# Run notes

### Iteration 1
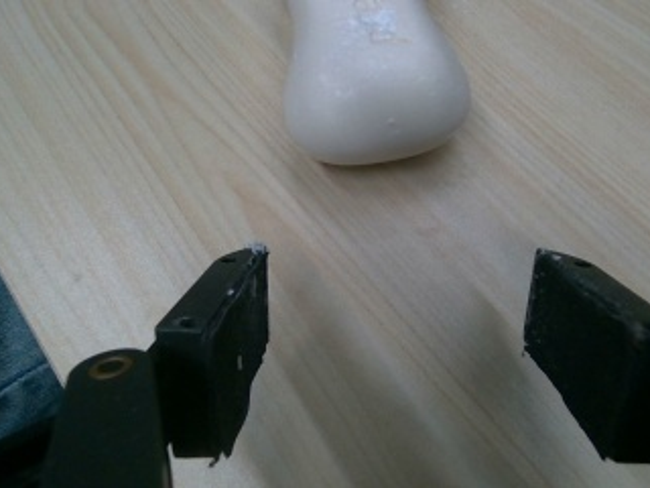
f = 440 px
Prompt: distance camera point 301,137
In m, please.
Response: 0.118 m


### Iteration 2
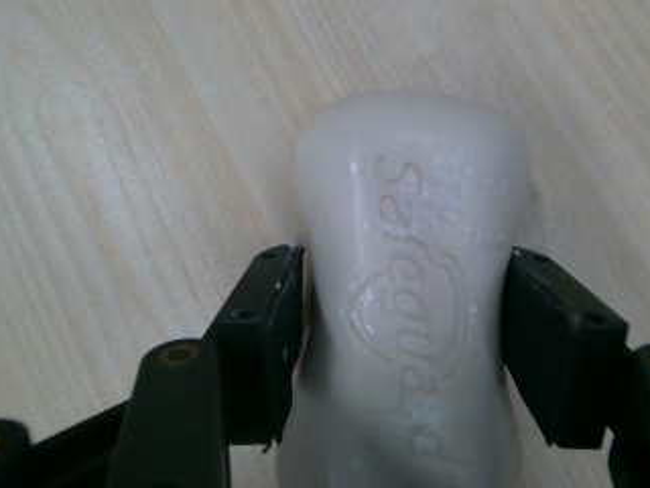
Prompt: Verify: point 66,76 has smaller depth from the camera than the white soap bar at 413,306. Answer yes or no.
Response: no

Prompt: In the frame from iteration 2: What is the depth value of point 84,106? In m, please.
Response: 0.119 m


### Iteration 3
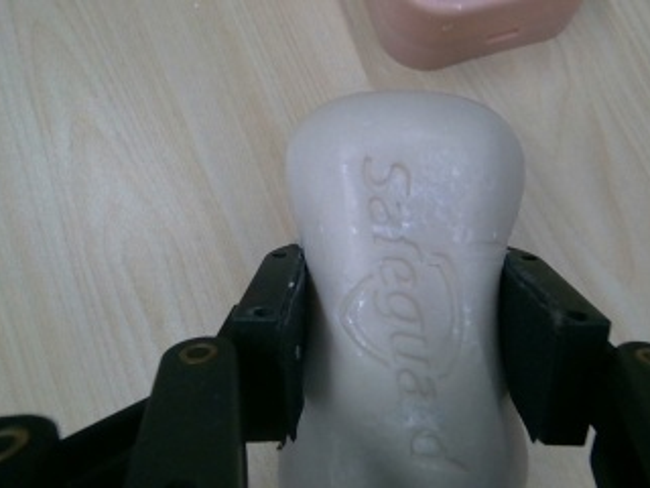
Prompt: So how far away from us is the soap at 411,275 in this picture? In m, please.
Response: 0.071 m

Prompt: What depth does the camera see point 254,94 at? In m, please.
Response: 0.176 m

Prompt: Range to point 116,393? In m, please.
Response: 0.163 m

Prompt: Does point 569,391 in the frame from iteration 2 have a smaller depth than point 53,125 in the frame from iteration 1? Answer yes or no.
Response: yes

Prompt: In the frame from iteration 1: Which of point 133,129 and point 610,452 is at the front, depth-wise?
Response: point 610,452

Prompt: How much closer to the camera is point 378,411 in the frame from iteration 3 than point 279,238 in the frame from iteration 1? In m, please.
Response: 0.064 m

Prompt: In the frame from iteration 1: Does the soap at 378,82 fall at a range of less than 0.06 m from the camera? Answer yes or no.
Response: no

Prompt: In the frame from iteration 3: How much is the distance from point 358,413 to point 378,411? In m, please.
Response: 0.003 m

